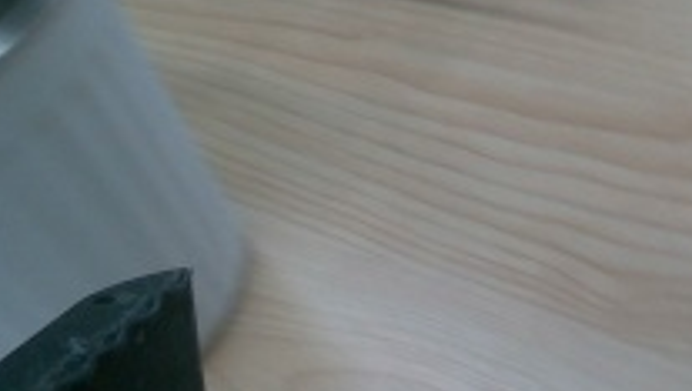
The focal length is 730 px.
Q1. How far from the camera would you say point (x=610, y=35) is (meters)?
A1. Approximately 0.249 m.

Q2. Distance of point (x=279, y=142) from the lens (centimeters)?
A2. Roughly 25.5 cm from the viewpoint.

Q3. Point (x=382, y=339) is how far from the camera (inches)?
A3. Somewhere near 7.6 in.

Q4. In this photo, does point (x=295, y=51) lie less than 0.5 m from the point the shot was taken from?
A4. Yep.

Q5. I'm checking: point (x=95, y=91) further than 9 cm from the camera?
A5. Yep.

